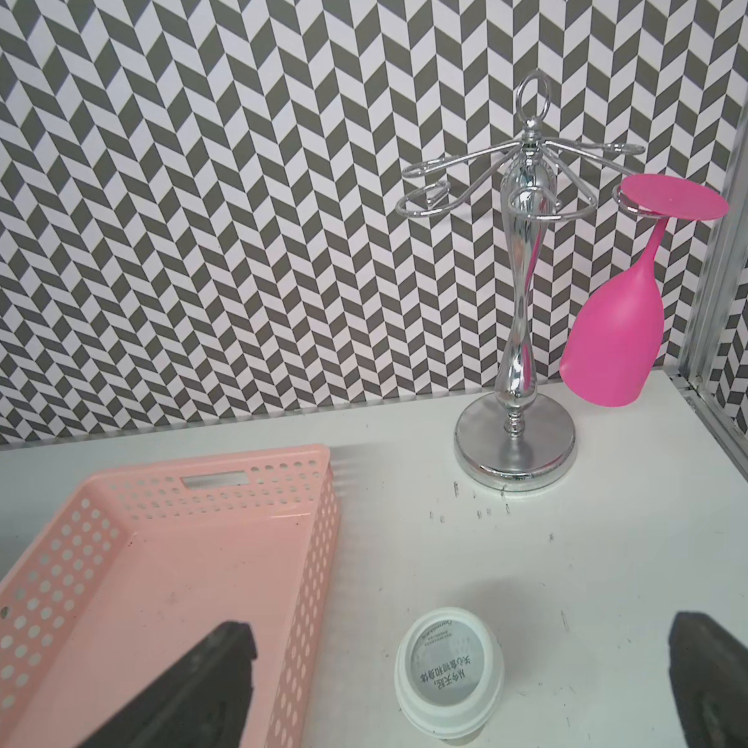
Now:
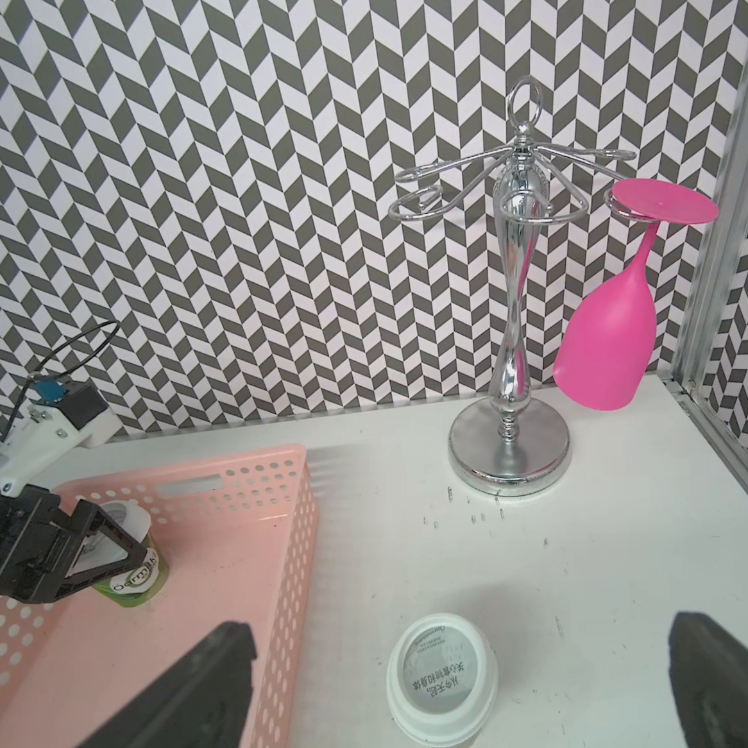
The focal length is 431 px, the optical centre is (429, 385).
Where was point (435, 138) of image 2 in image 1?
[442, 132]
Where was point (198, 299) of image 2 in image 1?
[206, 295]
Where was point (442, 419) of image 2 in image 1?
[448, 414]
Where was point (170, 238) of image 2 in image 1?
[178, 234]
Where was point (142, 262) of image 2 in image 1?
[150, 257]
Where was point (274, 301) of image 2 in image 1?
[281, 296]
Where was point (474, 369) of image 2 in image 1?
[480, 364]
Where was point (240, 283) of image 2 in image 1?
[248, 279]
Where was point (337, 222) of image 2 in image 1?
[344, 218]
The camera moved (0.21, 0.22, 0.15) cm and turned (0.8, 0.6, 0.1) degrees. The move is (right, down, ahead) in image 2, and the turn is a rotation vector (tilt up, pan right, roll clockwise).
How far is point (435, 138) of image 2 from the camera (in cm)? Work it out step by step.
In image 1: (442, 132)
Lens distortion: small, but non-square pixels can throw off triangulation
Depth by eye ≈ 44.6 cm
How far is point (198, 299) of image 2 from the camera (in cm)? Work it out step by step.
In image 1: (206, 295)
Lens distortion: small
Without the rotation = (206, 295) rotated by (-0.8, -0.6, -0.1) degrees = (201, 301)
Shift in x = 201 − 198 = 3 px, too small to triangulate
Depth by eye ≈ 52.6 cm
